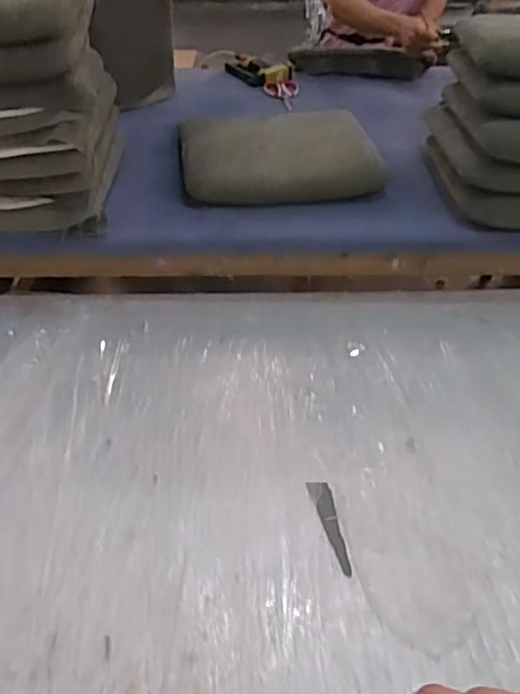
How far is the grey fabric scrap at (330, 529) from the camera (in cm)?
93.1
